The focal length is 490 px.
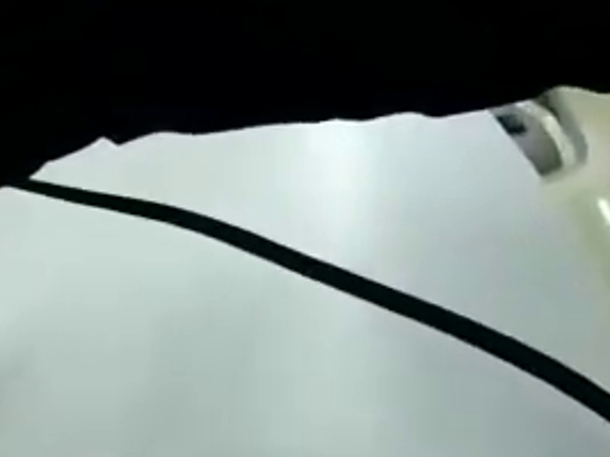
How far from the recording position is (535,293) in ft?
0.575

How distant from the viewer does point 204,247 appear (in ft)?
0.960

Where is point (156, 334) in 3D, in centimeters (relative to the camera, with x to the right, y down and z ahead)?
(-7.2, 5.2, 22.6)

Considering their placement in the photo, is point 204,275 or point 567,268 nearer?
point 567,268

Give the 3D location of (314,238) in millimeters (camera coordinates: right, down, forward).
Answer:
(5, 5, 260)

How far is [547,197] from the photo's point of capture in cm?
22.8

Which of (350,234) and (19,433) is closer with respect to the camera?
(19,433)

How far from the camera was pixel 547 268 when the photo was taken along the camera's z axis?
18.5 centimetres

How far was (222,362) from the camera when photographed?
194mm

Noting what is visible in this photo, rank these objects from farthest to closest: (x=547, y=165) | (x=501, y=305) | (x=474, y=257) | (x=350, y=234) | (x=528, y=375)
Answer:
(x=547, y=165)
(x=350, y=234)
(x=474, y=257)
(x=501, y=305)
(x=528, y=375)

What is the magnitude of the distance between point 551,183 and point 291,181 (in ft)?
2.139

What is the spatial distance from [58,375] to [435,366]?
18.4cm

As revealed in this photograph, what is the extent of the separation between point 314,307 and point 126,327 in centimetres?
10.3

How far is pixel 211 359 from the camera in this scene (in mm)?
197

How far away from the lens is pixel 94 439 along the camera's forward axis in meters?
0.169

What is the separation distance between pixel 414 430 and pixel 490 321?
0.054 m

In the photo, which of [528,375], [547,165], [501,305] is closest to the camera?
[528,375]

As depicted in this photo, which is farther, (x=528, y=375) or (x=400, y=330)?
(x=400, y=330)

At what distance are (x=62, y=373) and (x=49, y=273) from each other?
15.6 centimetres

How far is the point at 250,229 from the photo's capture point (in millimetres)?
293

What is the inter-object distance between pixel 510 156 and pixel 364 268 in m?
0.129

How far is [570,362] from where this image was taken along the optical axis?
0.143 meters

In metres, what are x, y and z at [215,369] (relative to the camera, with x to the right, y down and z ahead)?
(-0.036, 0.058, 0.191)
